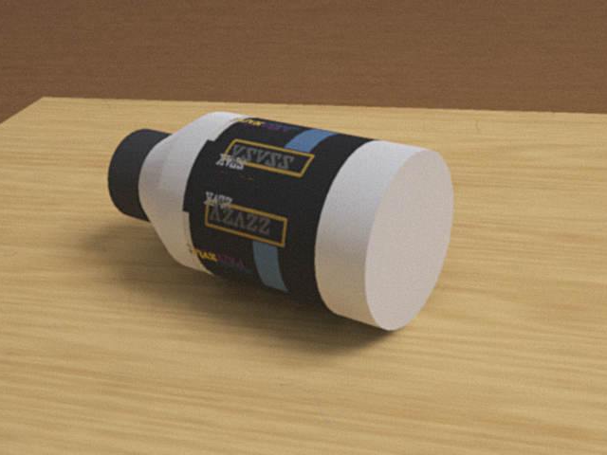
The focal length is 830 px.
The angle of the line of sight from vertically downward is 62°.
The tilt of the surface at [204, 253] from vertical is 13°.
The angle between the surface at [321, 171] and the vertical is 61°.
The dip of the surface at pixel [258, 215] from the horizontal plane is 66°.
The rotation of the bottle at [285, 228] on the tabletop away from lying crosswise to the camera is 35°.
